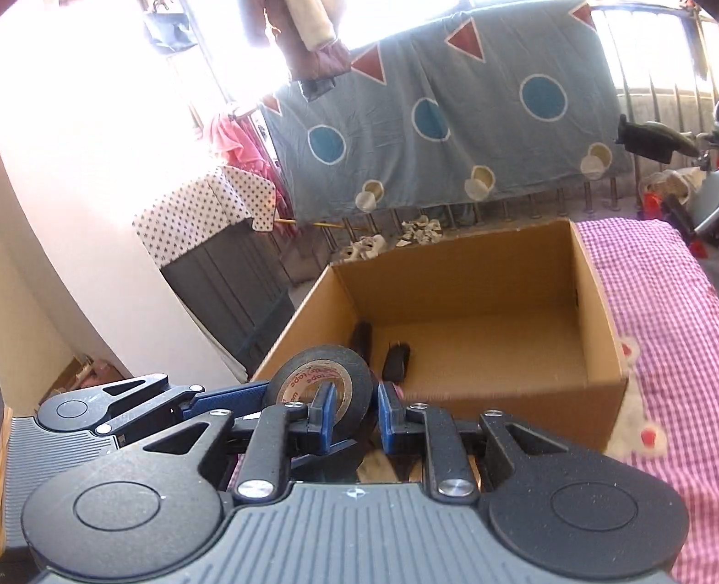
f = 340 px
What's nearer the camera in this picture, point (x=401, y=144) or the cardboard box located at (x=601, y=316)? cardboard box located at (x=601, y=316)
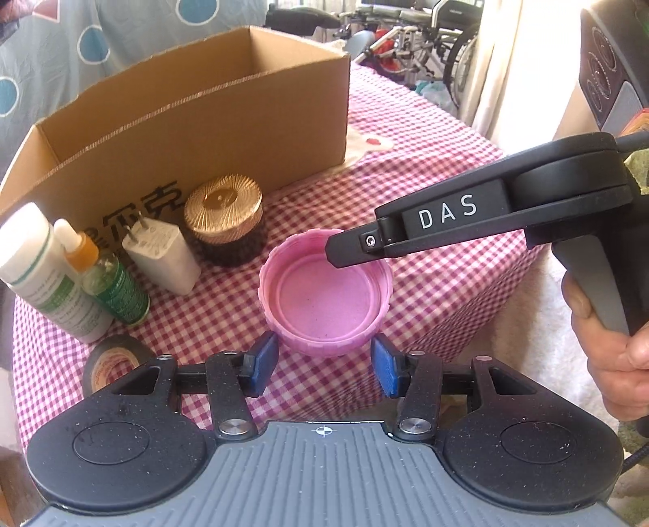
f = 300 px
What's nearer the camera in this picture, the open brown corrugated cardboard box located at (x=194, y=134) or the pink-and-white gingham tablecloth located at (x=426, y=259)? open brown corrugated cardboard box
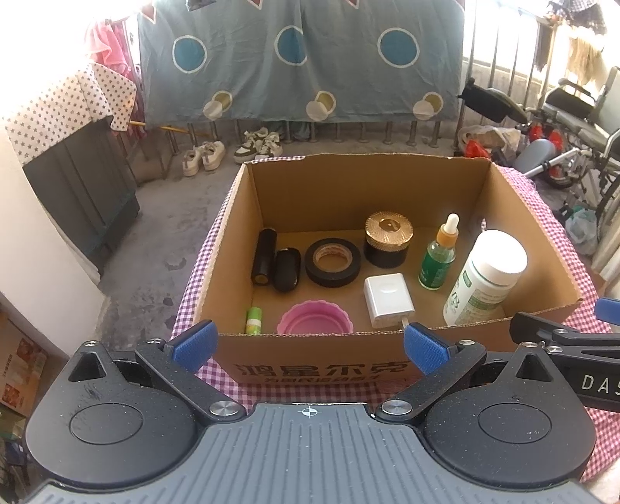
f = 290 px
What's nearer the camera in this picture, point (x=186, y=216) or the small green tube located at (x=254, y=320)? small green tube located at (x=254, y=320)
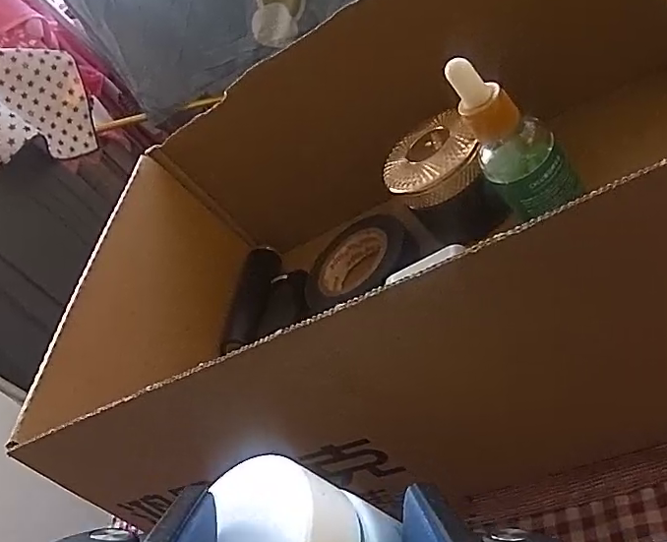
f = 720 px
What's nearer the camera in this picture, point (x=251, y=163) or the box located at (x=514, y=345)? box located at (x=514, y=345)
